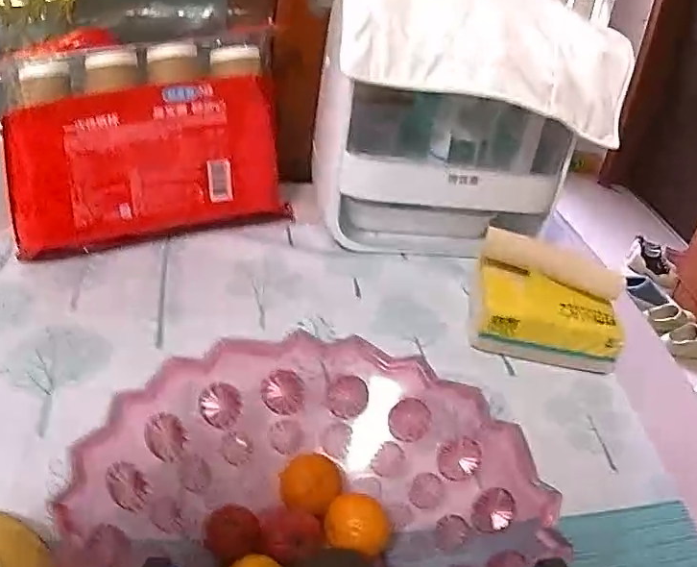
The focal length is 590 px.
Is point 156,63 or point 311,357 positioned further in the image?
point 156,63

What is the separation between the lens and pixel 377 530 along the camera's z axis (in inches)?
12.20

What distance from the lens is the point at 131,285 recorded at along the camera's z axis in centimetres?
53.4

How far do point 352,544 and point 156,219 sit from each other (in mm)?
398

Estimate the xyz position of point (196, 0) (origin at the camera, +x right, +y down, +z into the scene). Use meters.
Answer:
(-0.183, -0.360, 0.654)

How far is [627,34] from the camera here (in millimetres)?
2853

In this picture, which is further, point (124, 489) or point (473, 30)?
point (473, 30)

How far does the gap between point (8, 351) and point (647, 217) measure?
10.211 ft

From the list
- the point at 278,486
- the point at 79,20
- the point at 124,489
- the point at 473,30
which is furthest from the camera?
the point at 79,20

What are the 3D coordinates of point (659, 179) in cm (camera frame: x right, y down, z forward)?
(170.4, -65.7, 292.6)

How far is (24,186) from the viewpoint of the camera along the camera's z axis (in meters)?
0.516

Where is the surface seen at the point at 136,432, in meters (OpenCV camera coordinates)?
(-0.126, 0.085, 0.323)

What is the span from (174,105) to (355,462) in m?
0.395

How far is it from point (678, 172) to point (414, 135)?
283.2 cm

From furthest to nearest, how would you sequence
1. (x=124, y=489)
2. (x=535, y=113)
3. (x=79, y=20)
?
(x=79, y=20) → (x=535, y=113) → (x=124, y=489)

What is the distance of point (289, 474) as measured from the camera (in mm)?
339

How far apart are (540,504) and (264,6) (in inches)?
24.55

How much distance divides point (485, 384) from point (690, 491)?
0.201 m

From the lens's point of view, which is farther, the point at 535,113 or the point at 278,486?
the point at 535,113

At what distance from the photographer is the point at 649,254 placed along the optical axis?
2.282m

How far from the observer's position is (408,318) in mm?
540

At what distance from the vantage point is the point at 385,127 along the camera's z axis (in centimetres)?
54.1

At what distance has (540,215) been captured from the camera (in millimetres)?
617
